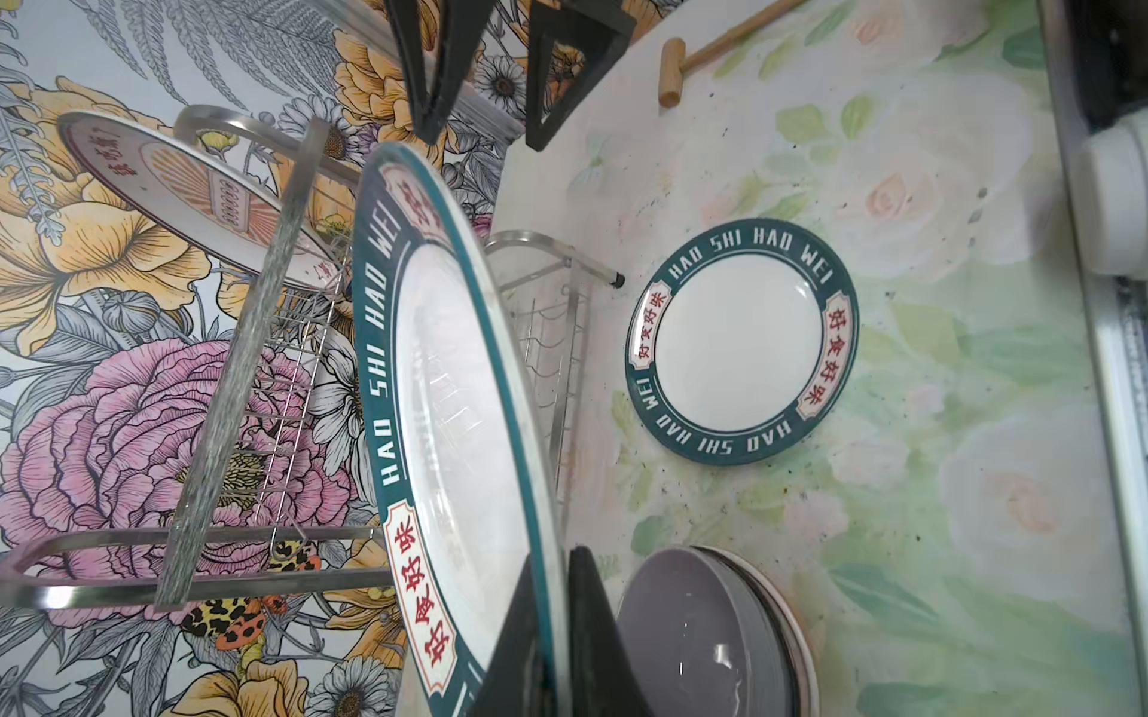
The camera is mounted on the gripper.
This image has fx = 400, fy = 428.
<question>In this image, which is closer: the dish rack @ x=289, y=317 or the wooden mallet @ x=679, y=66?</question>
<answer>the wooden mallet</answer>
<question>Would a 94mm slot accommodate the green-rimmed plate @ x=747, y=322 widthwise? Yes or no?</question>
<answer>no</answer>
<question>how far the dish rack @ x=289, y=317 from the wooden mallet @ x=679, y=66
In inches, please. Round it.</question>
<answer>25in</answer>
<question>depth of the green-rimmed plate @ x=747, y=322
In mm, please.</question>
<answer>354mm</answer>
